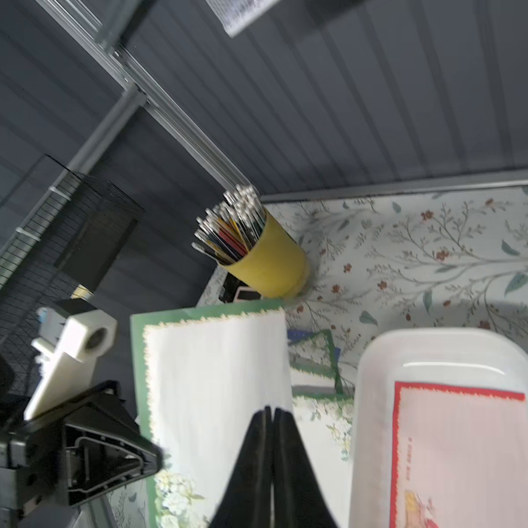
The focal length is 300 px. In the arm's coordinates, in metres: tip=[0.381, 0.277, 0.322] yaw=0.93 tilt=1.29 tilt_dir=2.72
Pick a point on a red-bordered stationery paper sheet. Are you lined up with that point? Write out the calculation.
Red-bordered stationery paper sheet: pixel (463, 463)
Where the gripper would land if lowered vertically: (277, 427)
Error right in the image ≈ 0.005 m
Error up in the image ≈ 0.037 m (measured in the arm's xy plane; from this camera angle, the point appears below the landing spot)
Image right, in the arm's axes = (cos(yaw), sin(yaw)) = (cos(0.93), sin(0.93)) = (0.598, 0.802)
Image up, in the arm's axes = (-sin(yaw), cos(yaw)) = (-0.802, 0.598)
Move = error right × image right + error up × image up = 0.005 × (0.598, 0.802) + 0.037 × (-0.802, 0.598) = (-0.027, 0.026) m
Goal = tip + move = (0.381, 0.277) + (-0.027, 0.026) = (0.354, 0.303) m
Distance to move = √((-0.027)² + 0.026²) = 0.037 m
Lined up (within 0.02 m)? 0.037 ≥ 0.02, so no
